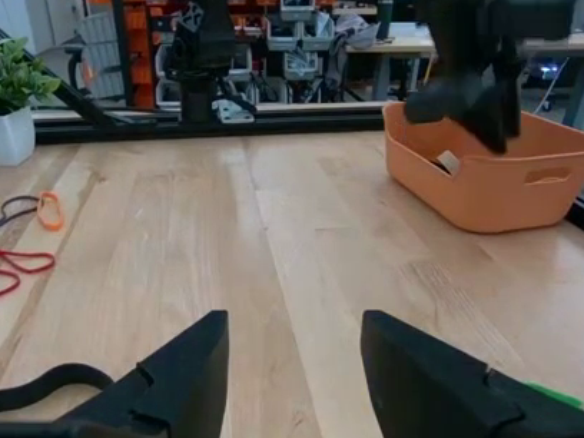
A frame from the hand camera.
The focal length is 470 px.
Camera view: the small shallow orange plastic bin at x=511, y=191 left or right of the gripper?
Right.
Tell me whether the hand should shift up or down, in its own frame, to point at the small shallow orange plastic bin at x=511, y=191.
Down.
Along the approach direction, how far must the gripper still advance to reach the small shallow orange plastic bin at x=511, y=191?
About 29.6 cm.
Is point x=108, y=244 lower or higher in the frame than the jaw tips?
Higher.
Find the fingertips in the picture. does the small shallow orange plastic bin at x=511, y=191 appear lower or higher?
Higher.
